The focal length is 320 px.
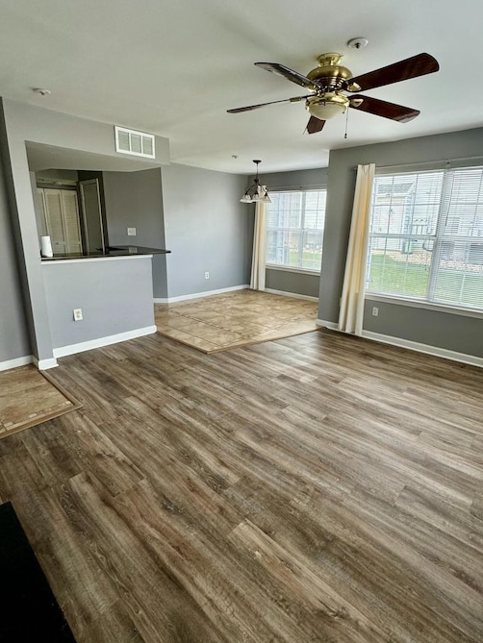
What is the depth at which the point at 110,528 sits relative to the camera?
167cm

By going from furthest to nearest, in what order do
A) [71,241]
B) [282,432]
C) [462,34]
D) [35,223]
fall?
[71,241], [35,223], [282,432], [462,34]

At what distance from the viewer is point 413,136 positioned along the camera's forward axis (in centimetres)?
340

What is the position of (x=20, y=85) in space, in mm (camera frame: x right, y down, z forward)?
(-1652, -1795, 2360)

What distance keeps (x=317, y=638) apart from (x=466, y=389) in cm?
258

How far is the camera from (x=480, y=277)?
10.7ft

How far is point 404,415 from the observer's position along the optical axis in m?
2.57

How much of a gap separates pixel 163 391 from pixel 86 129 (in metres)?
2.68

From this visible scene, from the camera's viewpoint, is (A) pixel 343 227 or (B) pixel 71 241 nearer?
(A) pixel 343 227

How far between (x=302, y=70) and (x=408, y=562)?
285 cm

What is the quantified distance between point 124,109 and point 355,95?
2089 mm

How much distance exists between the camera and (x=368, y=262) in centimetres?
411

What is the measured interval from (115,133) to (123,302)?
1918 mm

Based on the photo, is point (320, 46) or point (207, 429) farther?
point (207, 429)

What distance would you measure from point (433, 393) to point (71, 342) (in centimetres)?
383

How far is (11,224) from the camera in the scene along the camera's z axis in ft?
10.2

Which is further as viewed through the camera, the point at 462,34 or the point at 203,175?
the point at 203,175

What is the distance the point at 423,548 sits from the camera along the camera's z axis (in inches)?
60.6

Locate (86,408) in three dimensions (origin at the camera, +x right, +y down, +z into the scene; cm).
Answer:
(-125, 69, 270)

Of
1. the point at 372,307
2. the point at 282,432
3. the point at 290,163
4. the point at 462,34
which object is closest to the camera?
the point at 462,34

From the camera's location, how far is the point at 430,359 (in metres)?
3.59

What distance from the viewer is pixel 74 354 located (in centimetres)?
376

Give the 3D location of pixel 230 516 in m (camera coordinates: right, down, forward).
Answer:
(-0.05, 1.00, 1.72)
